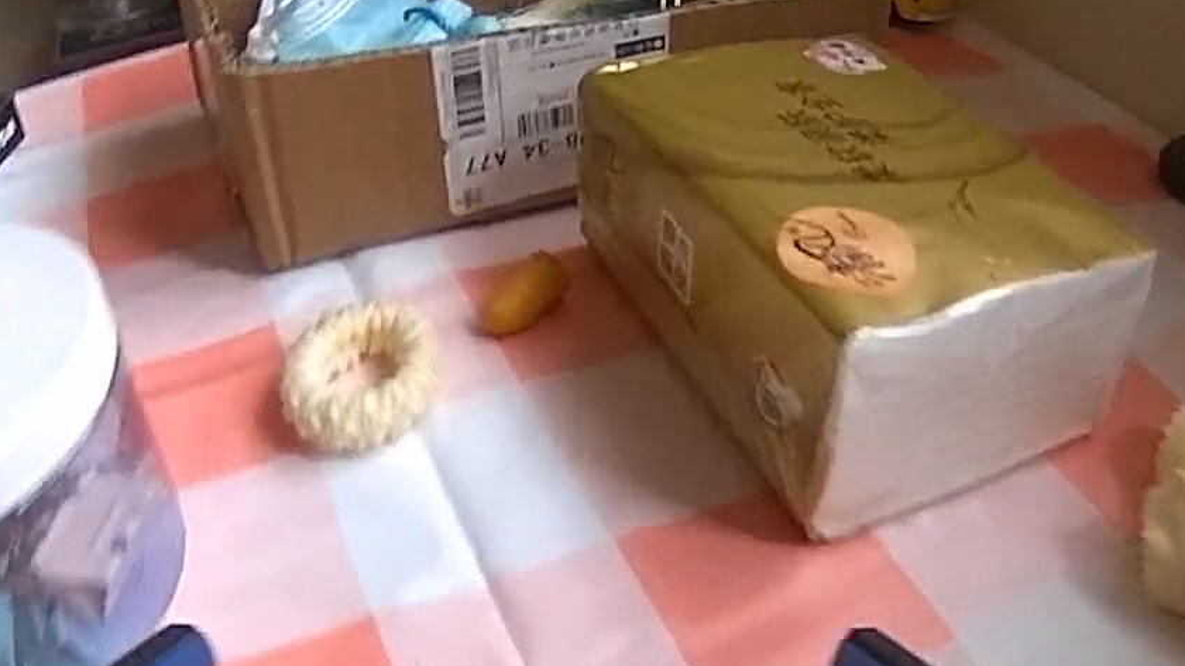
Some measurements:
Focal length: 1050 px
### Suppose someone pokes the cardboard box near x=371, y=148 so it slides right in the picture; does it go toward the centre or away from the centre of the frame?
Toward the centre.

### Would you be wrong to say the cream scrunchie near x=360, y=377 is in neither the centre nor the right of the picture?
No.

